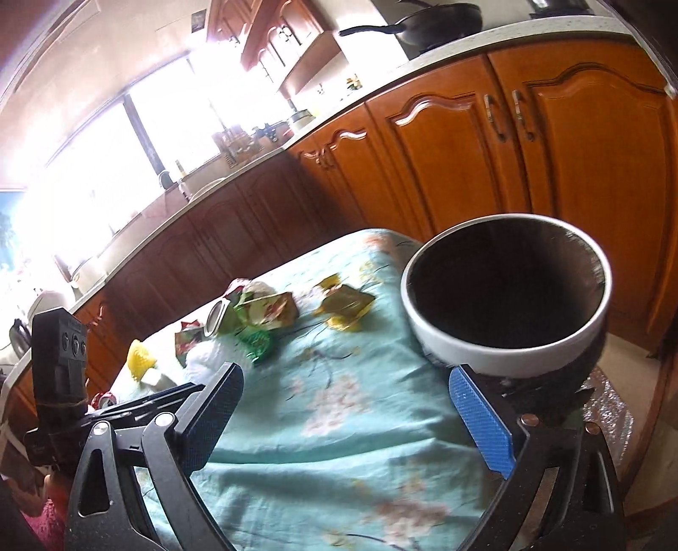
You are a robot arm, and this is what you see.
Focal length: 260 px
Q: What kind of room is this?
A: A kitchen
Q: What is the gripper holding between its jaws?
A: The gripper is open and has nothing between its jaws.
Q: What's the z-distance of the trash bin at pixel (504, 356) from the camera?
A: 5.4 inches
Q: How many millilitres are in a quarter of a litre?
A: 250 millilitres
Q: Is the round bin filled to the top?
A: No, it isn't.
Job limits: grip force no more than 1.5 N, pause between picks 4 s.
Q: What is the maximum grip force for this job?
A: 1.5 N
